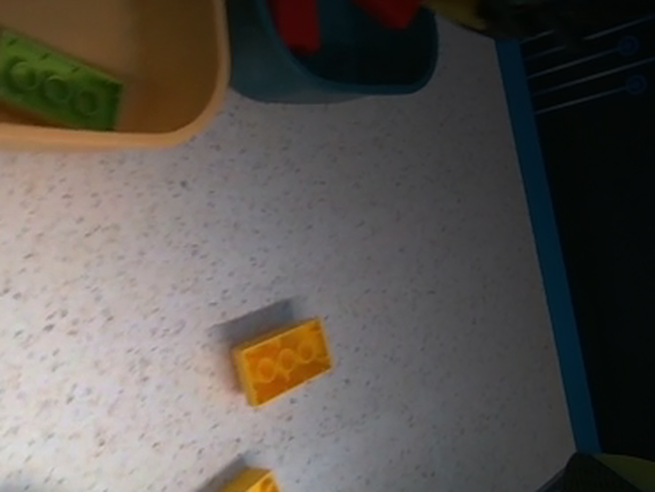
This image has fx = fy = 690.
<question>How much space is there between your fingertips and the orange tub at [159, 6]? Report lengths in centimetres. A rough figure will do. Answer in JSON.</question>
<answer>{"answer_cm": 30}</answer>
